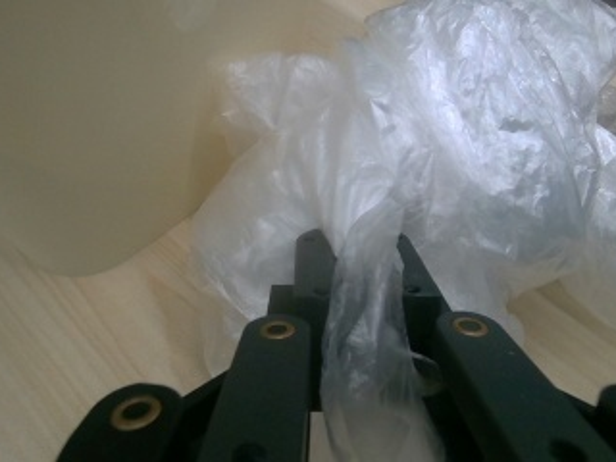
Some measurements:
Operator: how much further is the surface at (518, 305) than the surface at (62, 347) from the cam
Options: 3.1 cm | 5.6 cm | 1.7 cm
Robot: 3.1 cm
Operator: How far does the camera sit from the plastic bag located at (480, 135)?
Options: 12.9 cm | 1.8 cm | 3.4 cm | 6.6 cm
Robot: 12.9 cm
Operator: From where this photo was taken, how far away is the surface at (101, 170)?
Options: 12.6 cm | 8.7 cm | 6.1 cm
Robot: 12.6 cm
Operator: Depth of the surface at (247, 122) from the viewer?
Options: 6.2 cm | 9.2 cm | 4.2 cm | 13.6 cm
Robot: 13.6 cm
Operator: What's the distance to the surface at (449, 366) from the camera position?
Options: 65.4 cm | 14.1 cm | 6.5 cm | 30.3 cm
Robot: 6.5 cm
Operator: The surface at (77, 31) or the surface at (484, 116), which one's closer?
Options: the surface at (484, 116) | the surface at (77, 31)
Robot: the surface at (77, 31)
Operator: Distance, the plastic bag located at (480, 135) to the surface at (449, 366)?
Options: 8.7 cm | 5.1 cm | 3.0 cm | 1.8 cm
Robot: 8.7 cm
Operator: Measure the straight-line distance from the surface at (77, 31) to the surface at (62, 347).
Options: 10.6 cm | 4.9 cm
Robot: 10.6 cm
